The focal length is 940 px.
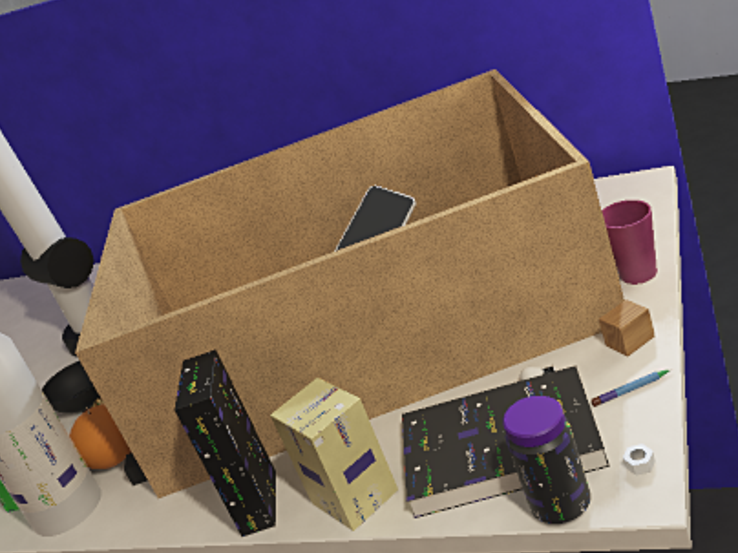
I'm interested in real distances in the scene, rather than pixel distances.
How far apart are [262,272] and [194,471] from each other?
0.41 m

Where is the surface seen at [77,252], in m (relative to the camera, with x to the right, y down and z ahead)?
(-0.447, -0.037, 1.461)

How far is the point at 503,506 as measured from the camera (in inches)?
37.44

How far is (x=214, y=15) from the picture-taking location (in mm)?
1519

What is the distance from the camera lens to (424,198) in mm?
1445

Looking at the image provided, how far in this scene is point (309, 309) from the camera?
3.478 feet

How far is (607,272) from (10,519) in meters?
0.80

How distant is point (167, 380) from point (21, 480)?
0.696 feet

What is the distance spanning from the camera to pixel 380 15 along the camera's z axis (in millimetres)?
1445

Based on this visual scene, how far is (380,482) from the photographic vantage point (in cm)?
100.2

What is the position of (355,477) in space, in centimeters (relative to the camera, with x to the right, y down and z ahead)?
(-1.3, 20.4, 97.8)

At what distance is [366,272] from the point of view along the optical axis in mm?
1049

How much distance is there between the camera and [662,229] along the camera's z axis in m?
1.27

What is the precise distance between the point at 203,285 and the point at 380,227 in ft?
1.20

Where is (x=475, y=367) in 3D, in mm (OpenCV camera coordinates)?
(127, 108, 1127)

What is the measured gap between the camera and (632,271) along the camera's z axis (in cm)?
117.6

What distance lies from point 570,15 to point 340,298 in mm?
612
